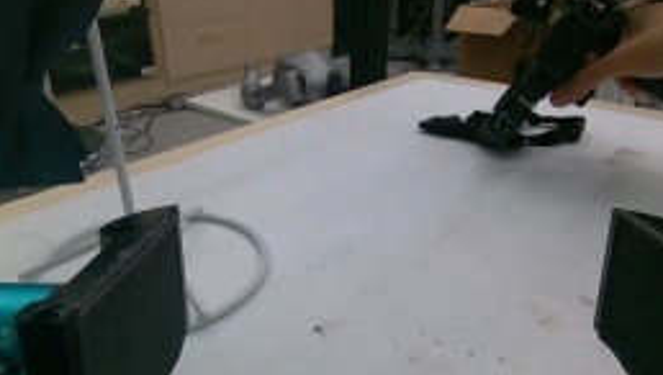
When you look at this photo, can you tell me which of the two, point 366,258 or point 140,93, is positioned farther away from the camera that took it?
Point 140,93 sits farther back.

How far off is point 132,170 from point 247,150?
Best guess: 0.101 meters.

Identify the one closer to the camera: point 132,170 or point 538,270.
Going with point 538,270.

How far is point 75,327 from me, looking through this camera?
About 0.063 meters from the camera.

Quick one: point 397,55 nearer the lens than point 247,150? Yes or no?
no

Point 538,270 to point 75,327, how far?
~0.304 meters

